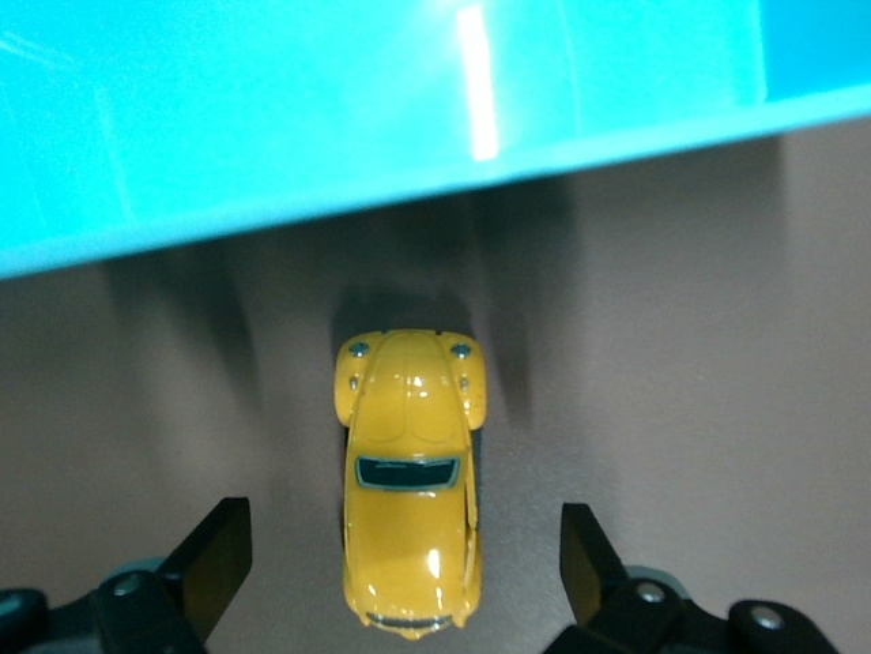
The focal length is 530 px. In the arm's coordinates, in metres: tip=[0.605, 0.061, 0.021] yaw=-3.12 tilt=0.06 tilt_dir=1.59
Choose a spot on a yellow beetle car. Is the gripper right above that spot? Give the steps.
Yellow beetle car: pixel (410, 384)
Spot straight below the gripper: (406, 532)
Error right in the picture ≈ 0.003 m
Error up in the picture ≈ 0.048 m
Picture right, in the arm's axes = (cos(yaw), sin(yaw)) = (cos(-3.12), sin(-3.12)) = (-1.000, -0.022)
Picture up, in the arm's axes = (-sin(yaw), cos(yaw)) = (0.022, -1.000)
Move = error right × picture right + error up × picture up = 0.003 × (-1.000, -0.022) + 0.048 × (0.022, -1.000) = (-0.002, -0.048) m
Target = tip + move = (0.605, 0.061) + (-0.002, -0.048) = (0.603, 0.013) m
Distance to move = √((-0.002)² + (-0.048)²) = 0.048 m
Lined up (within 0.02 m)? 0.048 ≥ 0.02, so no
